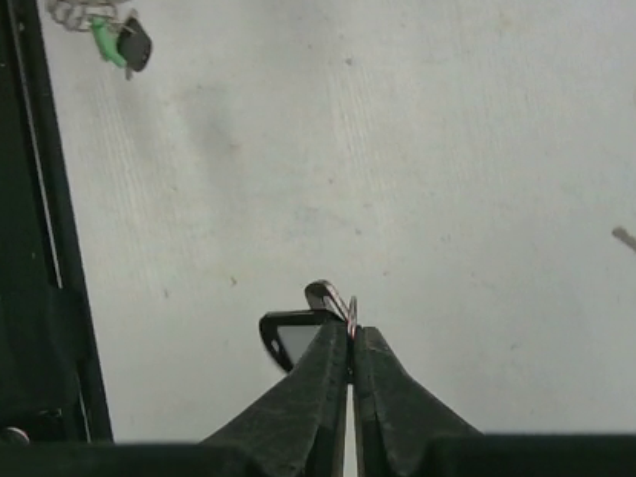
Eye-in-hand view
Question: Which sits in front relative to the camera, pixel (612, 9) or pixel (252, 422)?
Answer: Pixel (252, 422)

Question: the depth at pixel (360, 217)? (in mm)
Answer: Around 463 mm

Question: I want to know how far pixel (584, 367) is from the camera. (in mm)
Answer: Around 461 mm

Question: How far back from the lens is pixel (373, 178)? (in mm)
Answer: Around 465 mm

Question: Please compute the straight-line distance between pixel (373, 178) and pixel (131, 250). (in mm)
Answer: Around 189 mm

Question: depth from camera for pixel (39, 333)
(in mm)
Answer: Around 453 mm

